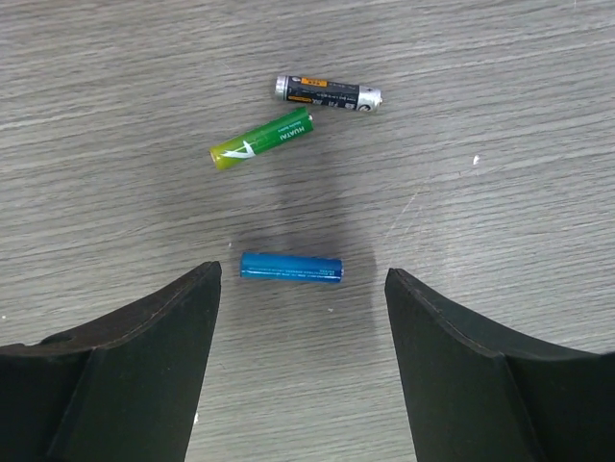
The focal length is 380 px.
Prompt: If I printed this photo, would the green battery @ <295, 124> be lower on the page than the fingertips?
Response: nope

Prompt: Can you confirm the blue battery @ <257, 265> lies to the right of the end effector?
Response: nope

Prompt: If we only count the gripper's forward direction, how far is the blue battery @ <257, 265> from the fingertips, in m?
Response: 0.008 metres

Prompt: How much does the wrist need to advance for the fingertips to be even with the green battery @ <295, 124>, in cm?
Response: 4.5 centimetres

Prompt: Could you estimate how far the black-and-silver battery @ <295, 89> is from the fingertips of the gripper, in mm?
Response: 73 millimetres

